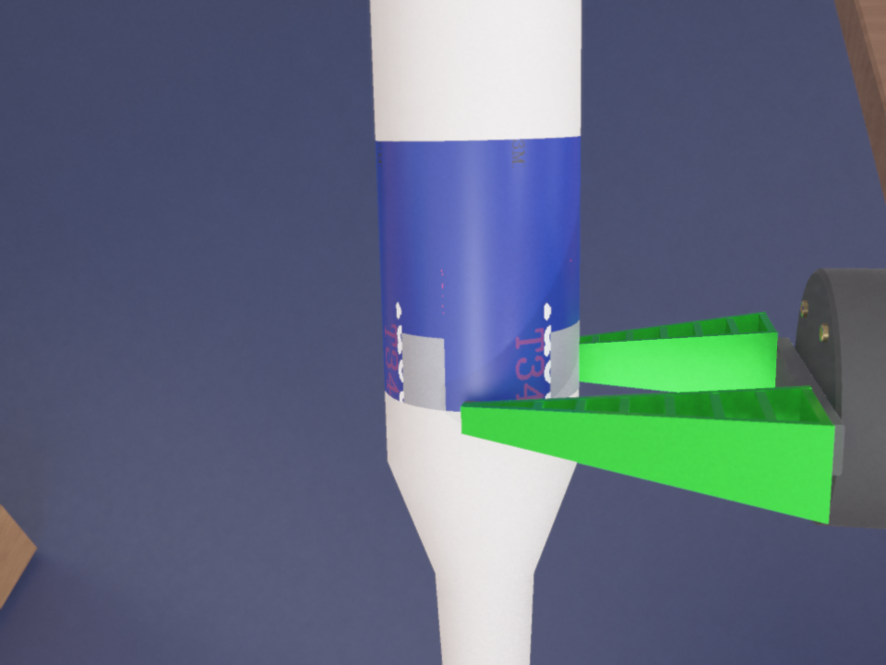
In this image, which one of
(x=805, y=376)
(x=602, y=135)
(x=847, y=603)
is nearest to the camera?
(x=805, y=376)

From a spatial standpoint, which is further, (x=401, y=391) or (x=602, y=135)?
(x=602, y=135)

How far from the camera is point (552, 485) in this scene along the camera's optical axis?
288 mm

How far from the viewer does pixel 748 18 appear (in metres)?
1.626

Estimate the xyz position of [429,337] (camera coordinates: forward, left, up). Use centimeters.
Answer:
(27.4, 0.4, -0.1)

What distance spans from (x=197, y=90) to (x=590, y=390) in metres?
0.829

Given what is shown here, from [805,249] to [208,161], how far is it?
0.863 m

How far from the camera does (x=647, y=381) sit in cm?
32.5

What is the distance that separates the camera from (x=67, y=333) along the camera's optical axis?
4.158 feet

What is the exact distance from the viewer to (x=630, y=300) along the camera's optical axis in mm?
1264

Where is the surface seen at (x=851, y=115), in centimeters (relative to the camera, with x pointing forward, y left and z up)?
(146.6, -61.3, 32.5)

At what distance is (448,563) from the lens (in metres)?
0.299

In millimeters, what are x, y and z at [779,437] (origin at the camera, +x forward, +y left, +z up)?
(226, -78, -24)

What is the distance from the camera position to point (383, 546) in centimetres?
106.6

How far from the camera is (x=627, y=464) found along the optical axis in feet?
0.808

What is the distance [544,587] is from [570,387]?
2.582 feet

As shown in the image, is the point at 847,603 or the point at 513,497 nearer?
the point at 513,497

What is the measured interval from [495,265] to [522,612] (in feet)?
0.379

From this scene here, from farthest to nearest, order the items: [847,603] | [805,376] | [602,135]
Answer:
1. [602,135]
2. [847,603]
3. [805,376]

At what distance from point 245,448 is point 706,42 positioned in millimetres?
999

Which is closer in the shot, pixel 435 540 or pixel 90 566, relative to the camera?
pixel 435 540

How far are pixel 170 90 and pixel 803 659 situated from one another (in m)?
1.226

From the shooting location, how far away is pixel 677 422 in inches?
9.35
